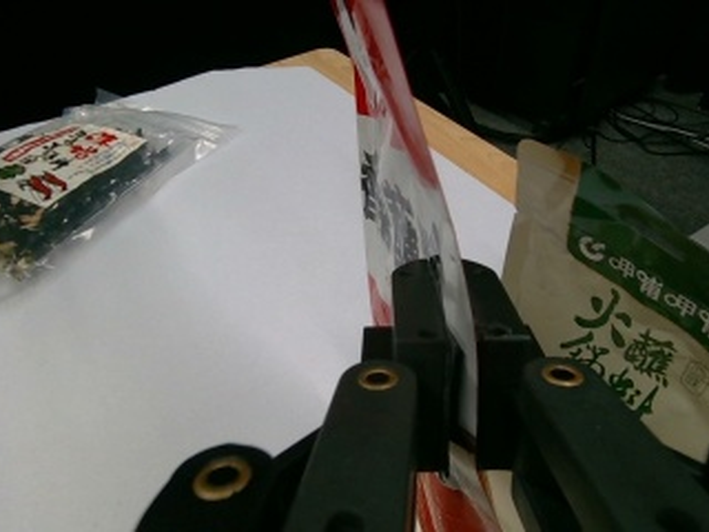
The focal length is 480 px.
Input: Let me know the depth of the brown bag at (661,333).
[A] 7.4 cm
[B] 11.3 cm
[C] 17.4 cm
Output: C
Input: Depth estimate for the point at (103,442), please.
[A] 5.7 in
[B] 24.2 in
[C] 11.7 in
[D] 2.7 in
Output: C
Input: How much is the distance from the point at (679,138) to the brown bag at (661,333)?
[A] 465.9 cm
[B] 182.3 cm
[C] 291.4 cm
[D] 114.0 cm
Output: B
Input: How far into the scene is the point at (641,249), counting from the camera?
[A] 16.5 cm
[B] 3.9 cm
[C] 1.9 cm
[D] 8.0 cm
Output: A
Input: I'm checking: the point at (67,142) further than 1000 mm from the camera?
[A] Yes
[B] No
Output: B
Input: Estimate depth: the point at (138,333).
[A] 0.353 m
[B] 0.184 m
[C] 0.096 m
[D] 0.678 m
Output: A
